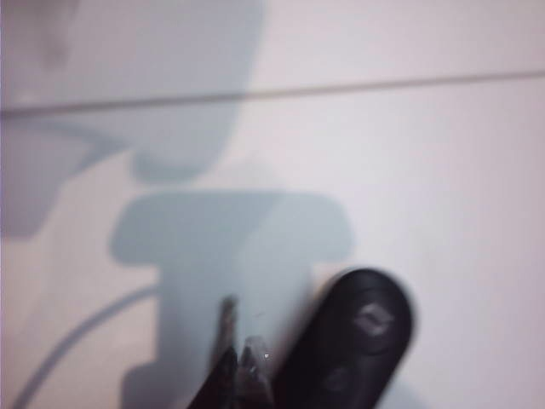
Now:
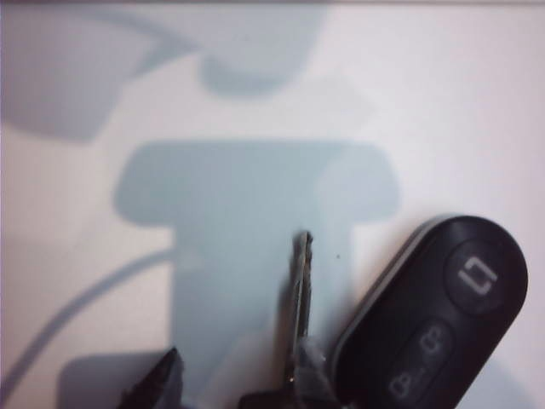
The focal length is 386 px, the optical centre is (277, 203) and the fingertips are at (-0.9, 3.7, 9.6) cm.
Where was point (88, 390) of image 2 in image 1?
out of view
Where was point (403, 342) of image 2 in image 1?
[313, 385]
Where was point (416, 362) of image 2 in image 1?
[326, 399]
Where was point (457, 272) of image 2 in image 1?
[355, 318]
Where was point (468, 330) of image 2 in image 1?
[367, 367]
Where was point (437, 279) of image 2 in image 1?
[339, 326]
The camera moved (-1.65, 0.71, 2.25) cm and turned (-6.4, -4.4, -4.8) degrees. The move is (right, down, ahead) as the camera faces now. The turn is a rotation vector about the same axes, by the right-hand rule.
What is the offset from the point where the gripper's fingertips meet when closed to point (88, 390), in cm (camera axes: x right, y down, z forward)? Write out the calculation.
Match in image 1: out of view, so can't triangulate
Depth: about 10.8 cm
Right of the camera = (x - centre x) * depth / focal length = (88 - 277) * 10.8 / 386 = -5.3 cm
Down from the camera = (y - centre y) * depth / focal length = (390 - 203) * 10.8 / 386 = 5.2 cm
Offset = (right, down, depth) - fingertips = (-5.3, 5.2, 10.8) - (-0.9, 3.7, 9.6) = (-4.4, 1.5, 1.2) cm
Would closing now pinch that exact spot? no
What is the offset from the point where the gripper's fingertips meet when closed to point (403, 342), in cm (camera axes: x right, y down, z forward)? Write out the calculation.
Match in image 1: (313, 385)
Lens distortion: small
Without the rotation = (313, 385) rotated by (6.4, 4.4, 4.8) degrees = (328, 339)
Parallax in x = 328 - 403 = -75 px
Pixels from centre = 328 - 277 = 51 px
Depth = (focal length * move right - pixels from centre * move ahead) / parallax = (386 * (-1.65) - 51 * 2.25) / (-75) = (-636.9 - 114.75) / (-75) = -751.65 / (-75) = 10.0 cm
Right of the camera = (x - centre x) * depth / focal length = (403 - 277) * 10.0 / 386 = 3.3 cm
Down from the camera = (y - centre y) * depth / focal length = (342 - 203) * 10.0 / 386 = 3.6 cm
Offset = (right, down, depth) - fingertips = (3.3, 3.6, 10.0) - (-0.9, 3.7, 9.6) = (4.2, -0.1, 0.4) cm
Would closing now pinch that exact spot? maybe
